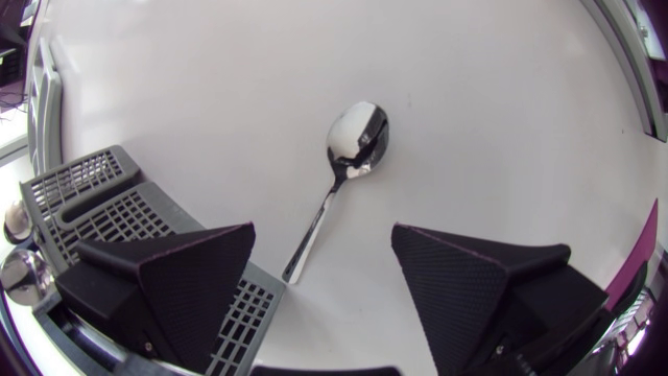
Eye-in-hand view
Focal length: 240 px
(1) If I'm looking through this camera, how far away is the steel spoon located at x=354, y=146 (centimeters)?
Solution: 10.7
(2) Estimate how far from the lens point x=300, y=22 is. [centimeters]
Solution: 10.6
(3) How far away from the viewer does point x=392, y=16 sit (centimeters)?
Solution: 9.6
